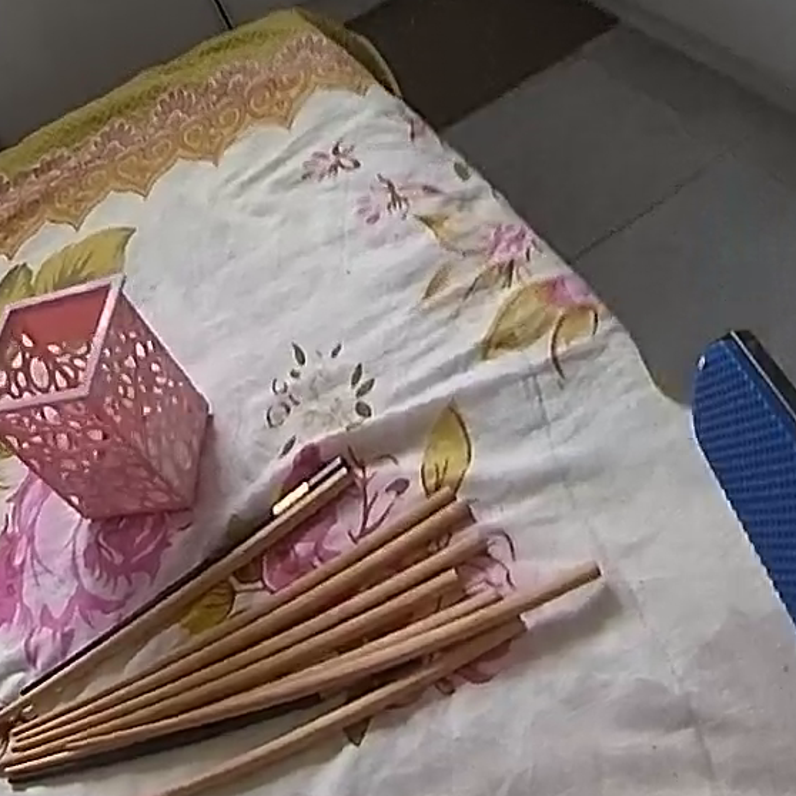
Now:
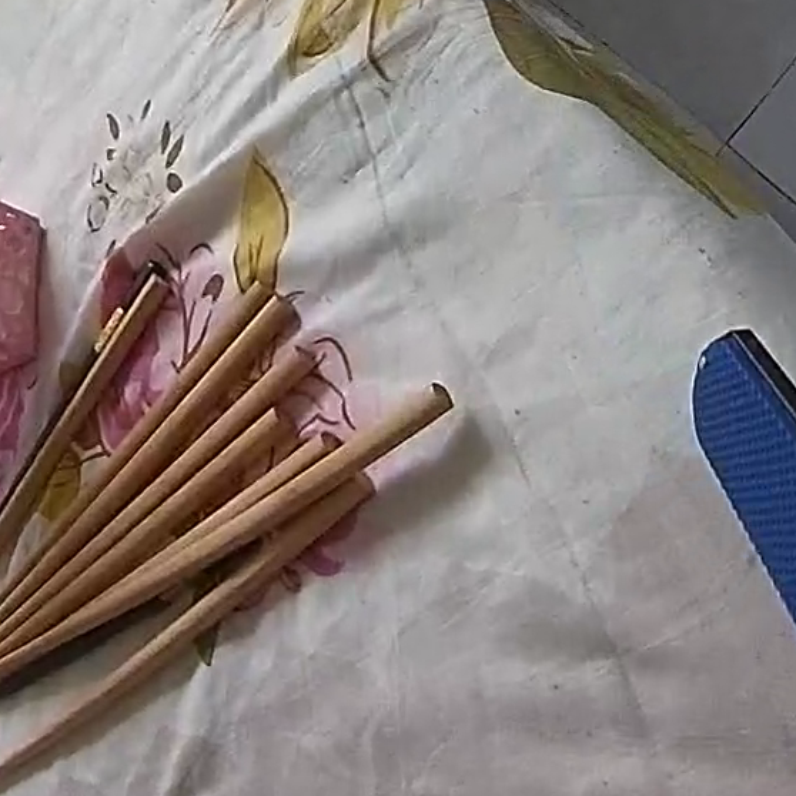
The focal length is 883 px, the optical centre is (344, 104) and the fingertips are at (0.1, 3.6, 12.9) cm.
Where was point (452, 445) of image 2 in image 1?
[592, 601]
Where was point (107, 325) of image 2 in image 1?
[288, 498]
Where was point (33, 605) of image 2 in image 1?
[159, 695]
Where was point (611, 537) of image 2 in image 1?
[698, 656]
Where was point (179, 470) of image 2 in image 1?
[349, 607]
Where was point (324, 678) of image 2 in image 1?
[466, 752]
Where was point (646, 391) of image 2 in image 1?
[732, 576]
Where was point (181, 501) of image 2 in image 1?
[350, 629]
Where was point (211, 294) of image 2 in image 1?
[394, 491]
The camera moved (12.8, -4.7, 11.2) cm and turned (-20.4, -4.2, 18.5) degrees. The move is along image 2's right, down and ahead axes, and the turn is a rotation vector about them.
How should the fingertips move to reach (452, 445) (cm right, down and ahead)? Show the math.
Same point in image 1: (592, 601)
Lens distortion: too large to triangulate
Depth by eye ≈ 20.8 cm
Right of the camera ≈ 2.7 cm
Down from the camera ≈ 8.5 cm
Offset = (right, down, depth) - fingertips = (2.7, 8.5, 20.8) - (0.1, 3.6, 12.9) = (2.6, 4.9, 7.9) cm
Would the fingertips close on that exact spot? no
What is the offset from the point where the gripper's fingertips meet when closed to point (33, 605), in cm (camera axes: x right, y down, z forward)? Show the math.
Same point in image 1: (159, 695)
Lens distortion: too large to triangulate
Depth by eye ≈ 27.5 cm
Right of the camera ≈ -11.6 cm
Down from the camera ≈ 18.7 cm
Offset = (right, down, depth) - fingertips = (-11.6, 18.7, 27.5) - (0.1, 3.6, 12.9) = (-11.7, 15.1, 14.6) cm
Would the fingertips close on that exact spot? no
